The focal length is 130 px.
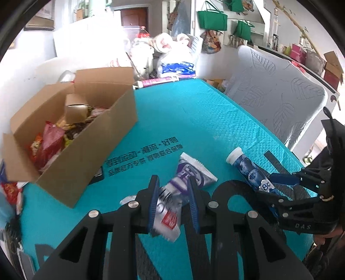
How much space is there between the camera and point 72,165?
0.14 metres

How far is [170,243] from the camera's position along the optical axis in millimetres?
129

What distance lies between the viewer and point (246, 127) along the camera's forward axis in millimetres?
275

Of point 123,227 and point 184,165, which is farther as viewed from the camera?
point 184,165

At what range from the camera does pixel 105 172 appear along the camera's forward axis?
0.20 m

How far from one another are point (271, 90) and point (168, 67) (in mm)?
405

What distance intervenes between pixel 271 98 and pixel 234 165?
397 millimetres

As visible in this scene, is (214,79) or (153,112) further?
(214,79)

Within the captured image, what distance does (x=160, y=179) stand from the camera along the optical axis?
0.19 metres

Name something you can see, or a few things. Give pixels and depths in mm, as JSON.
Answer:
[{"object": "teal counter", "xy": [194, 120], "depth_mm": 288}, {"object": "open cardboard box", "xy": [71, 133], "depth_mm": 222}, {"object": "tube", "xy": [247, 170], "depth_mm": 171}, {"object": "silver-and-purple snack packet", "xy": [178, 181], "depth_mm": 134}]

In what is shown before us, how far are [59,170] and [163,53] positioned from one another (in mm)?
575

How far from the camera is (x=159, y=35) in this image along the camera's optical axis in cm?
39.8

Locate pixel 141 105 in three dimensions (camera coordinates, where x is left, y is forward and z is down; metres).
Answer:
(0.080, 0.330, -0.106)

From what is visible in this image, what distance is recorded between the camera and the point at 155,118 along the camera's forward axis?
0.957 ft

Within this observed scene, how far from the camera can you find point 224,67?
1.87 m

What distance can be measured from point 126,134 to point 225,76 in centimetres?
236.0

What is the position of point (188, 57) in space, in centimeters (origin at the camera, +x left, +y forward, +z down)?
(-6.7, 43.7, -34.9)

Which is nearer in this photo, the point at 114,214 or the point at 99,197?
the point at 114,214
